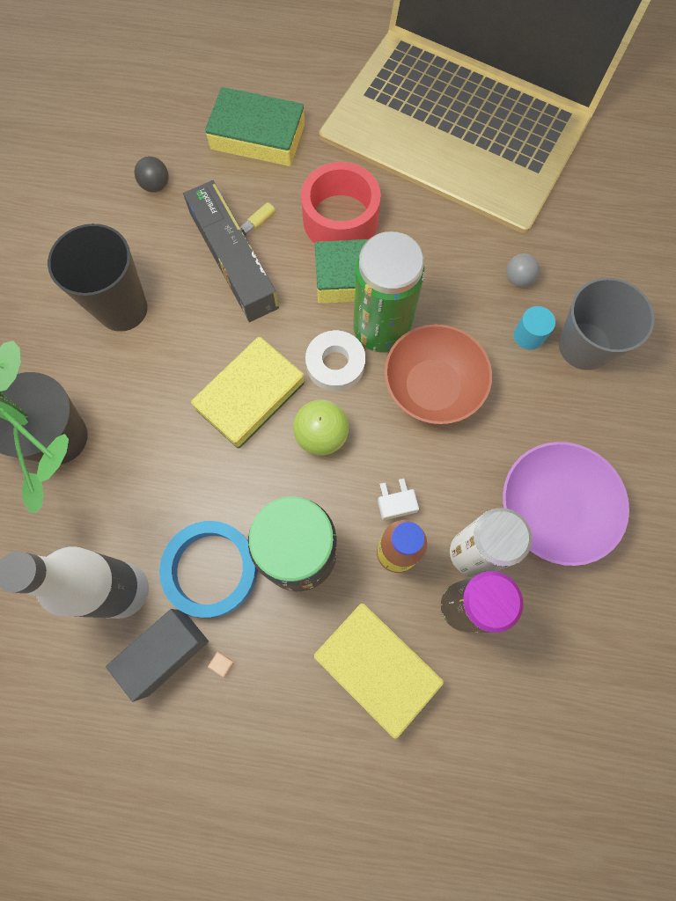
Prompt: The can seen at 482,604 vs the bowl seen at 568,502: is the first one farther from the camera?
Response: No.

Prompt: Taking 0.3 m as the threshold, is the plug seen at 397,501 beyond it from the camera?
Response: Yes.

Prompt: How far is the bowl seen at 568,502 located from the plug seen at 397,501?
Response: 0.196 m.

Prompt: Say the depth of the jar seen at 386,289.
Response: 0.616 m.

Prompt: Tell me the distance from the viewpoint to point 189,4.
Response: 0.910 m.

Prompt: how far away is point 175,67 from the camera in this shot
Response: 0.877 m.

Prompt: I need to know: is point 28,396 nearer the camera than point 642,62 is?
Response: Yes.

